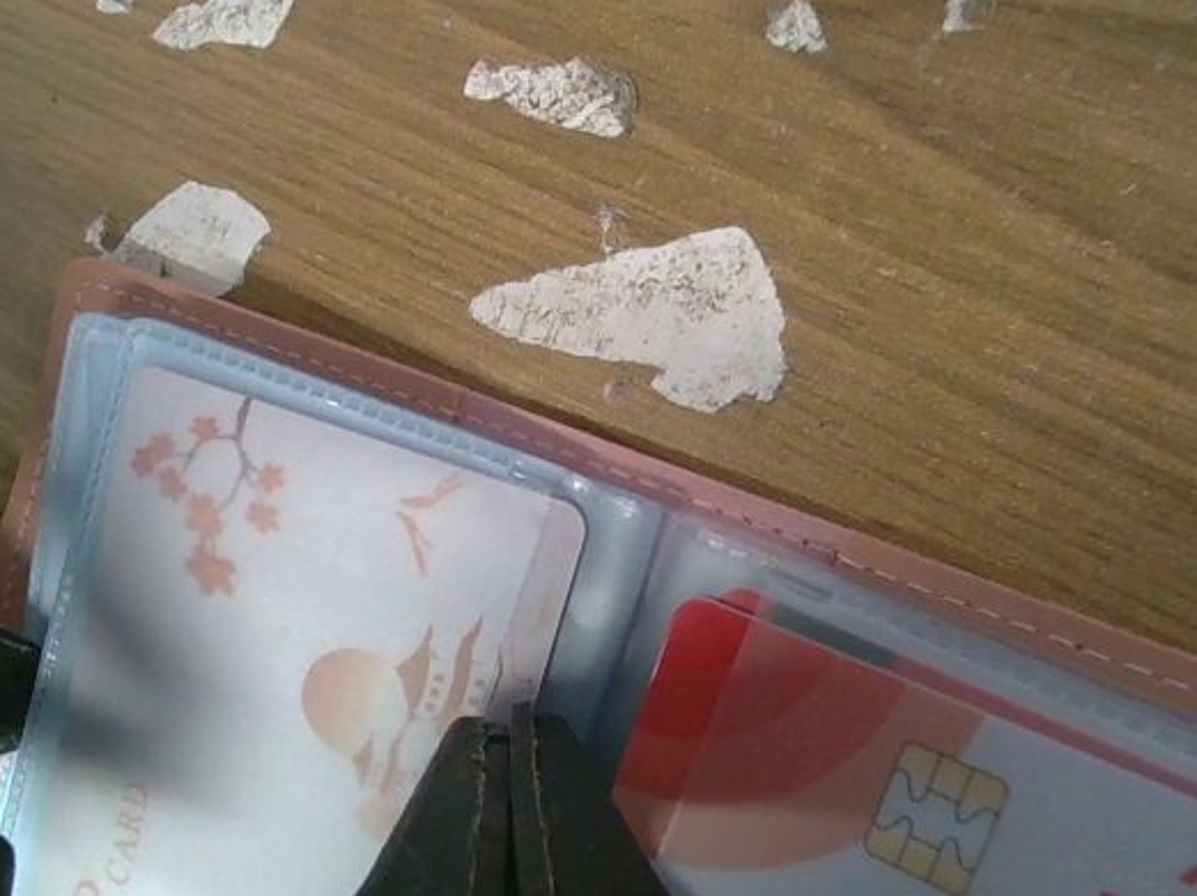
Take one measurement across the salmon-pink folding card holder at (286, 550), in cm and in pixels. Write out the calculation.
True size ≈ 12.2 cm
Edge pixels: (28, 635), (1131, 635)
Size in the image = 1131 - 28 = 1103 px
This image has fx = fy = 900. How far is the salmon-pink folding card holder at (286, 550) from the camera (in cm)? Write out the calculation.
Depth = focal length * true size / size in the image = 900 * 12.2 / 1103 = 10.0 cm
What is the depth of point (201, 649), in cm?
10.3
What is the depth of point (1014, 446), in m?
0.08
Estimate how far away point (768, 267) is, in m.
0.09
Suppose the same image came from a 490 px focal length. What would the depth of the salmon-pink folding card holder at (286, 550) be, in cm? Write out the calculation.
Depth = focal length * true size / size in the image = 490 * 12.2 / 1103 = 5.4 cm
